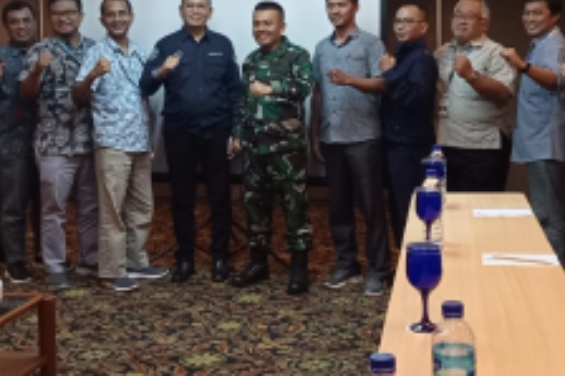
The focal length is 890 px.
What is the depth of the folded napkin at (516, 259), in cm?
241.4
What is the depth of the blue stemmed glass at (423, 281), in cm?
185.0
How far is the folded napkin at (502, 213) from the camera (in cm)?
310.9
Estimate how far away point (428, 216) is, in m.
2.484
